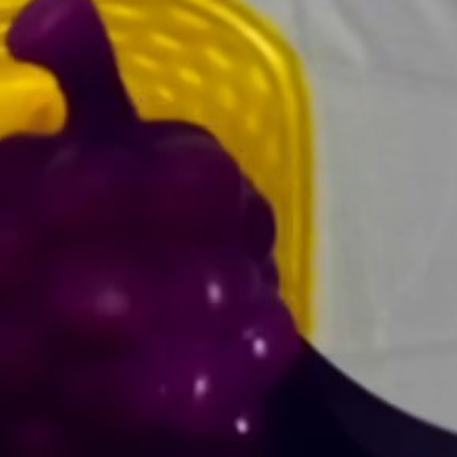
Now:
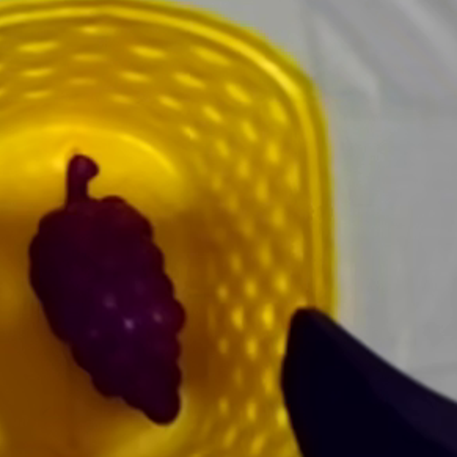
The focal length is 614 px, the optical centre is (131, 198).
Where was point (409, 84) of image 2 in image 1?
[398, 54]
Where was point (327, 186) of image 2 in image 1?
[306, 163]
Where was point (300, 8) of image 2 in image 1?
out of view
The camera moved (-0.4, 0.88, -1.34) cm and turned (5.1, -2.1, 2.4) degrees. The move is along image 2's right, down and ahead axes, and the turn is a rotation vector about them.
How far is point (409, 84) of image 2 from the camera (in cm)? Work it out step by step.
Same point in image 1: (398, 54)
Lens distortion: too large to triangulate
Estimated depth ≈ 37.5 cm
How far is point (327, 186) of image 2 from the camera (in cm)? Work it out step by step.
Same point in image 1: (306, 163)
Lens distortion: too large to triangulate
Estimated depth ≈ 24.0 cm
